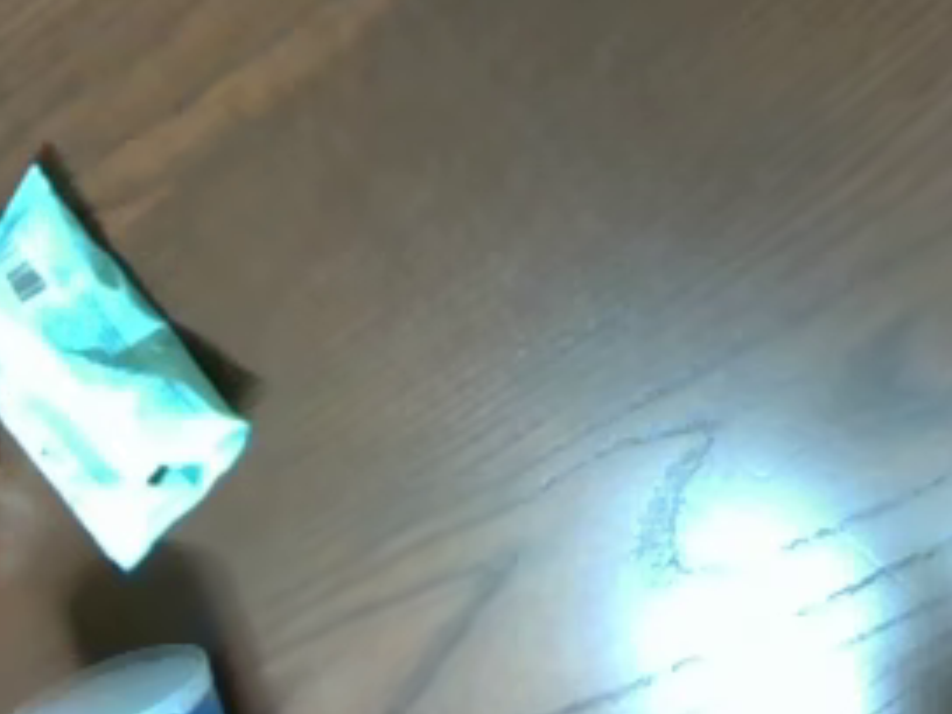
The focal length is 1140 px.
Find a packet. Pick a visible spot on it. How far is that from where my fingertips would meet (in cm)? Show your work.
Where the fingertips would meet: at (505, 622), depth ≈ 9.5 cm
Packet: at (78, 365), depth ≈ 41.0 cm
Ahead = object depth - fingertip depth = 41.0 - 9.5 = 31.5 cm
Right of the fingertips ≈ -15.5 cm
Down from the fingertips ≈ 2.3 cm
Distance = √(ahead² + right² + down²) = √(31.5² + (-15.5)² + 2.3²) = 35.2 cm
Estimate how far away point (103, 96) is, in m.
0.42
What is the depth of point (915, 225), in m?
0.36
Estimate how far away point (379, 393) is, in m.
0.41
